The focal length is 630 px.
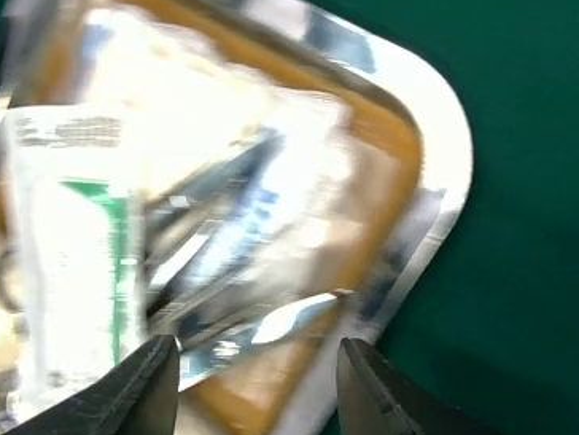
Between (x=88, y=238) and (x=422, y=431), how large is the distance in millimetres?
157

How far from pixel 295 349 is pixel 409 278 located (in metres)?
0.048

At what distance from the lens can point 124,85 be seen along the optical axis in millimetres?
213

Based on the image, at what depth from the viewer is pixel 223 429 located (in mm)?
219

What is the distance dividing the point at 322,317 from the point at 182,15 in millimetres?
118

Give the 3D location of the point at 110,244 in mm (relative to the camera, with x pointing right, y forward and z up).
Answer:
(-61, 211, -9)

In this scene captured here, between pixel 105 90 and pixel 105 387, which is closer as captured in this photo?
pixel 105 387

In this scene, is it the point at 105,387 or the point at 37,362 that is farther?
the point at 37,362

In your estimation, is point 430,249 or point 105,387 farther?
point 430,249

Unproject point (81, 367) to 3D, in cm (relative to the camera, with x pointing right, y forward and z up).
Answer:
(-7.4, 21.5, -5.3)

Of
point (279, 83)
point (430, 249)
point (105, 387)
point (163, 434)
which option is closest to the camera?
point (105, 387)

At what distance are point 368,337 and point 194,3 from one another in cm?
13.0

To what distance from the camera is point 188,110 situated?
0.205m

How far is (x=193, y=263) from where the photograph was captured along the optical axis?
21.3 cm

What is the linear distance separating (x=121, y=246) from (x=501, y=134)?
12.7 centimetres

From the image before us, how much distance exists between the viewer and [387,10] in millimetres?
207

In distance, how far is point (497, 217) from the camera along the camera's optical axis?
0.194 metres

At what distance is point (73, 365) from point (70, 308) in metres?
0.021

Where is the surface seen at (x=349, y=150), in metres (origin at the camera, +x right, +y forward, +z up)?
(0.019, 0.203, 0.021)

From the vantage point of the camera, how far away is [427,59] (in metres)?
0.203

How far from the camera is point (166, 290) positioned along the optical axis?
8.55 inches

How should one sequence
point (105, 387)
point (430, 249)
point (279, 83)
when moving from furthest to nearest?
point (279, 83), point (430, 249), point (105, 387)

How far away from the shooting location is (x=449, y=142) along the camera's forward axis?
189 millimetres
